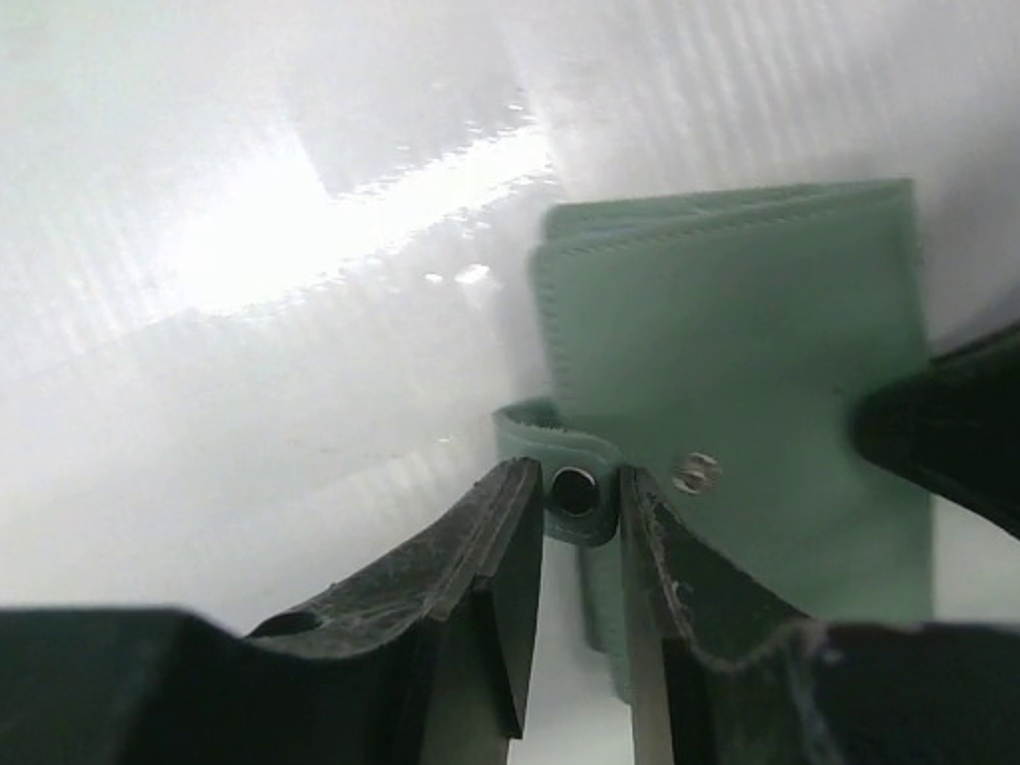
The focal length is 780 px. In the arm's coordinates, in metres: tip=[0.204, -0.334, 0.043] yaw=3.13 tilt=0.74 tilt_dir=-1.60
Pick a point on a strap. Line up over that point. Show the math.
Strap: at (535, 438)
Spot straight below the gripper: (577, 473)
Gap right in the image ~ -0.009 m
Gap up in the image ~ 0.006 m
Image right, in the arm's axes = (cos(yaw), sin(yaw)) = (cos(3.13), sin(3.13)) = (-1.000, 0.012)
Image up, in the arm's axes = (-sin(yaw), cos(yaw)) = (-0.012, -1.000)
Move = gap right * image right + gap up * image up = -0.009 * (-1.000, 0.012) + 0.006 * (-0.012, -1.000) = (0.009, -0.006) m
Goal = tip + move = (0.204, -0.334) + (0.009, -0.006) = (0.213, -0.340) m
Distance to move = sqrt(0.009**2 + (-0.006)**2) = 0.011 m
Lined up before moving (within 0.02 m)? 0.011 < 0.02, so yes
